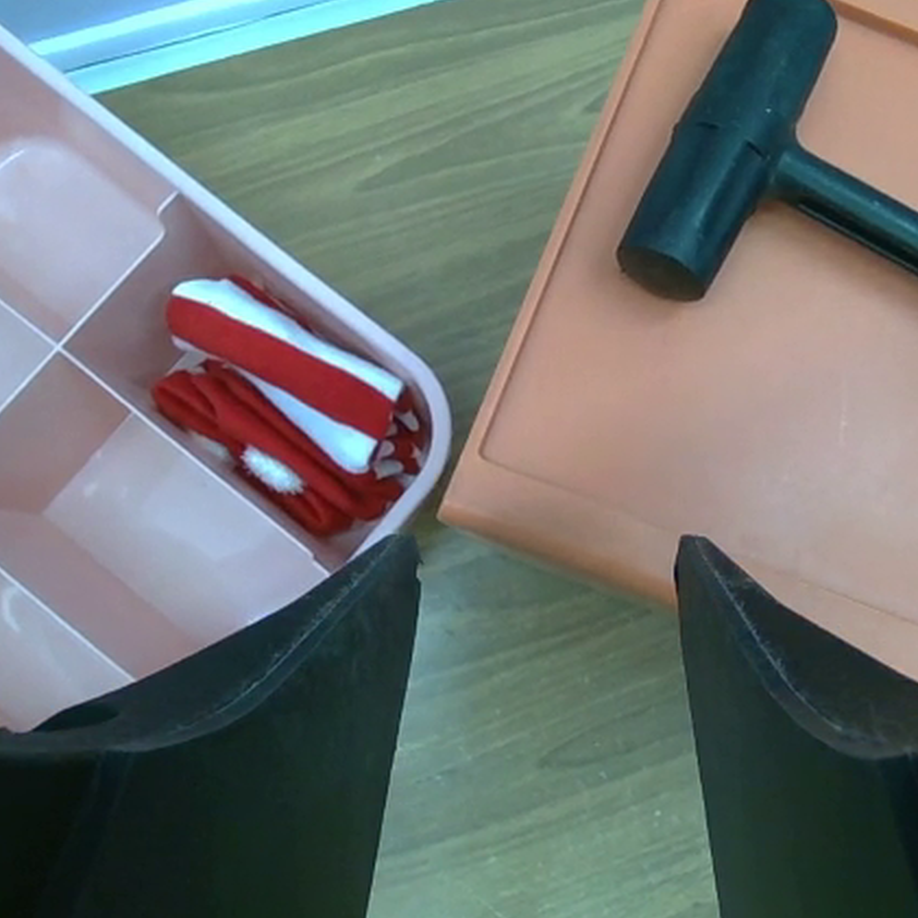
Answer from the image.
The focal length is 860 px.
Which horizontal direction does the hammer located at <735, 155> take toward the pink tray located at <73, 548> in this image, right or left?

left

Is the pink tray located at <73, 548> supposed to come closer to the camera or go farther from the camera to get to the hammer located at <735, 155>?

closer

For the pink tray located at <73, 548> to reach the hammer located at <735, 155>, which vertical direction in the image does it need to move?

up

